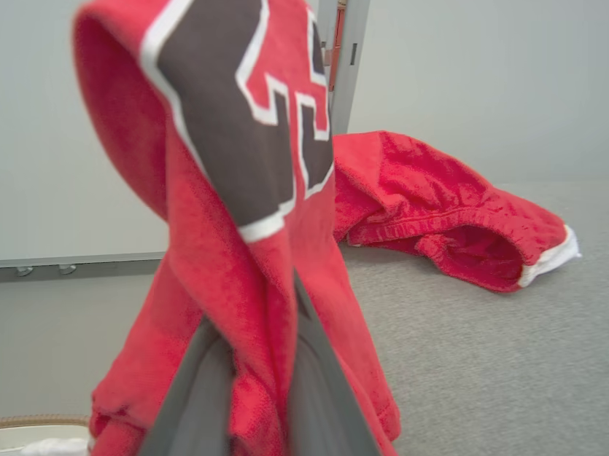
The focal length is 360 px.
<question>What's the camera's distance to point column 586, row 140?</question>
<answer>858 mm</answer>
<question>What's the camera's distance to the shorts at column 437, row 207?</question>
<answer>331 mm</answer>
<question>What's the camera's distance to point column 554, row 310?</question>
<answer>299 mm</answer>
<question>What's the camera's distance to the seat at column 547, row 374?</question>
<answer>252 mm</answer>
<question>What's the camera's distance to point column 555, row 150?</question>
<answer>855 mm</answer>
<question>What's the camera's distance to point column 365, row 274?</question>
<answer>339 mm</answer>
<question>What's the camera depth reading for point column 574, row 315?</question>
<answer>295 mm</answer>
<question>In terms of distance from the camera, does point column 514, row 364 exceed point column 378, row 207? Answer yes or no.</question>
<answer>No</answer>
